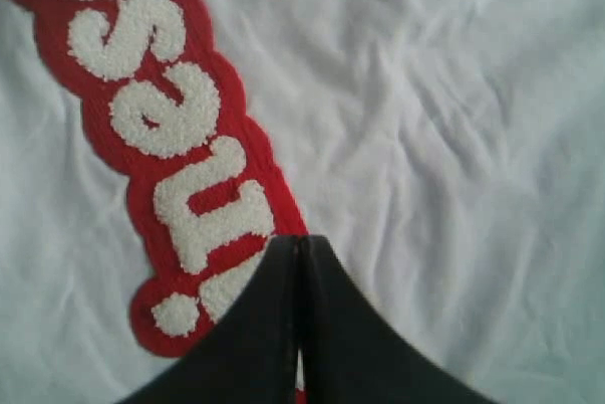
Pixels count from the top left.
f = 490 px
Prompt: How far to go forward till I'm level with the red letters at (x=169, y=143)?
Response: 0.102 metres

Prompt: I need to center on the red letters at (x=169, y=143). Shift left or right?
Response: left

